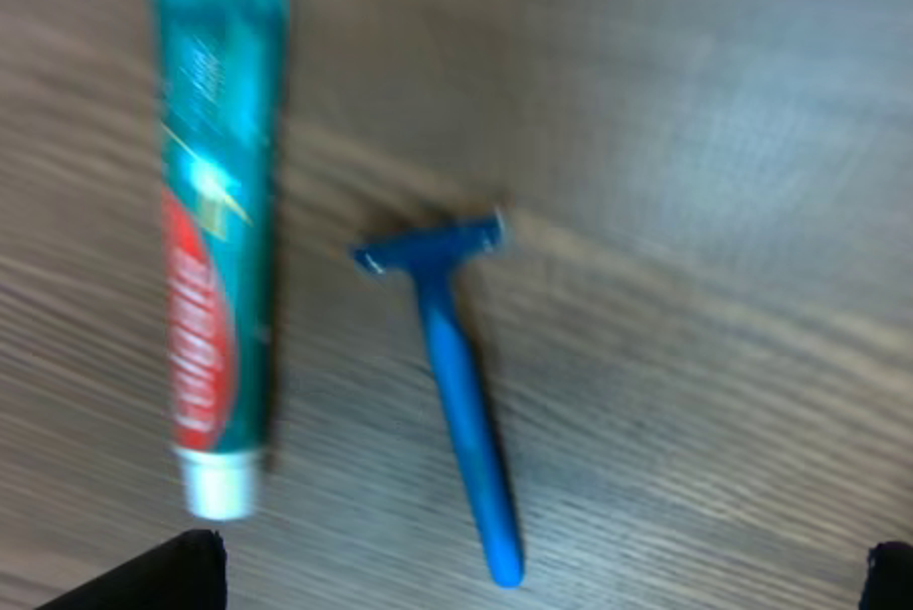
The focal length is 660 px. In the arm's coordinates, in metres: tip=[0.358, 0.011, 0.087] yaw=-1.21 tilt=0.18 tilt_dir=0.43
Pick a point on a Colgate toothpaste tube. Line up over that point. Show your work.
Colgate toothpaste tube: at (222, 9)
Where the gripper would land: (550, 353)
Error right in the image ≈ -0.084 m
Error up in the image ≈ 0.091 m
Image right, in the arm's axes = (cos(yaw), sin(yaw)) = (cos(-1.21), sin(-1.21)) = (0.353, -0.936)
Image up, in the arm's axes = (-sin(yaw), cos(yaw)) = (0.936, 0.353)
Move = error right × image right + error up × image up = -0.084 × (0.353, -0.936) + 0.091 × (0.936, 0.353) = (0.056, 0.111) m
New position = tip + move = (0.358, 0.011) + (0.056, 0.111) = (0.414, 0.122) m
Distance to move = √(0.056² + 0.111²) = 0.124 m
Lined up to begin with (within 0.02 m)? 0.124 ≥ 0.02, so no
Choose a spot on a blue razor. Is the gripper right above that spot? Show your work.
Blue razor: at (429, 252)
Where the gripper would land: (550, 353)
Error right in the image ≈ -0.033 m
Error up in the image ≈ 0.031 m
Image right, in the arm's axes = (cos(yaw), sin(yaw)) = (cos(-1.21), sin(-1.21)) = (0.353, -0.936)
Image up, in the arm's axes = (-sin(yaw), cos(yaw)) = (0.936, 0.353)
Move = error right × image right + error up × image up = -0.033 × (0.353, -0.936) + 0.031 × (0.936, 0.353) = (0.017, 0.042) m
New position = tip + move = (0.358, 0.011) + (0.017, 0.042) = (0.375, 0.053) m
Distance to move = √(0.017² + 0.042²) = 0.045 m
Lined up (within 0.02 m)? 0.045 ≥ 0.02, so no
